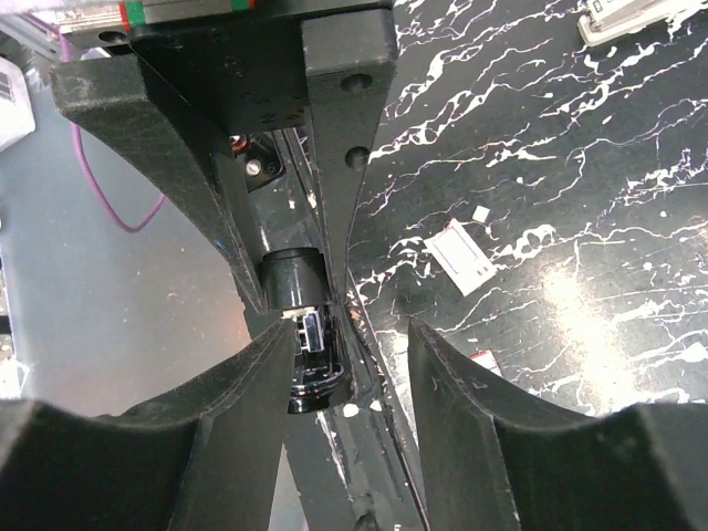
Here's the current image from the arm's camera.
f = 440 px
1. I want to know how far the surface at (x=237, y=77) is from the surface at (x=236, y=188). I need it in centimetres.
5.1 centimetres
2. closer to camera: the surface at (x=374, y=181) or the surface at (x=237, y=77)?
The surface at (x=237, y=77)
3. What's the distance from my viewpoint to the surface at (x=236, y=188) (centimetres)?
16.7 centimetres
4. What's the camera's distance to the surface at (x=638, y=71) (centimetres)?
40.5 centimetres
5. Give me the range from the camera to the surface at (x=179, y=362). I need it in centimetres.
53.0 centimetres
6. Give me the range from the camera to the surface at (x=607, y=91). I need it in centimetres.
41.2 centimetres
